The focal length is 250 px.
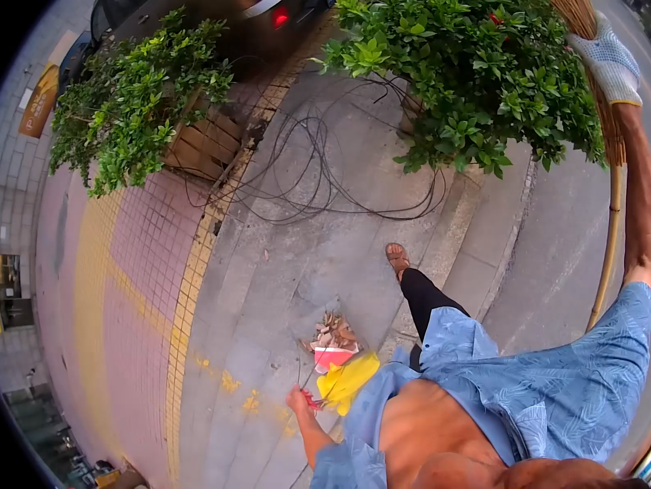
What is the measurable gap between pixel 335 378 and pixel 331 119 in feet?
4.89

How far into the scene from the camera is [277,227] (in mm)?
1554

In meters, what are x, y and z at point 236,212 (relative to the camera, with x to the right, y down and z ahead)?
(-0.615, -0.217, 1.635)

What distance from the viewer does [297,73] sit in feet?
5.37

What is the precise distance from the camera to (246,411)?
1.60 m

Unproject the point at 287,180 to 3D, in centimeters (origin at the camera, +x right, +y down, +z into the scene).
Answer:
(-24.2, -40.2, 154.1)

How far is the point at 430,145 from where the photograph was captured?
0.77m

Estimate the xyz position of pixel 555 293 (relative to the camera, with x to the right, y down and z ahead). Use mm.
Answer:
(1596, 356, 1178)

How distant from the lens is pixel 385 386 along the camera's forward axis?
37.8cm

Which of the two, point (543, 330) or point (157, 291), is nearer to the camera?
point (543, 330)

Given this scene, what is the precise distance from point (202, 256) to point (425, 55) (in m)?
1.79

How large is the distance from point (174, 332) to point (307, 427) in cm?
176.6

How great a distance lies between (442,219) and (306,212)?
0.82m

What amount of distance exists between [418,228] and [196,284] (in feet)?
5.26

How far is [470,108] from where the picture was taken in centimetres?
49.5

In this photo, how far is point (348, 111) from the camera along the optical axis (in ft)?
4.83

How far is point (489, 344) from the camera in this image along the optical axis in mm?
499

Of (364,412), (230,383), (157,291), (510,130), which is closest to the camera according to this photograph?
(364,412)

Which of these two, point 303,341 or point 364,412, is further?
point 303,341

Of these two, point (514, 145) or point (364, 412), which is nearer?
point (364, 412)

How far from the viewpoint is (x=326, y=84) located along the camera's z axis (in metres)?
1.55

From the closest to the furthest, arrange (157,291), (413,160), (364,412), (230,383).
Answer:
(364,412) < (413,160) < (230,383) < (157,291)

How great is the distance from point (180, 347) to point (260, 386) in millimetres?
810
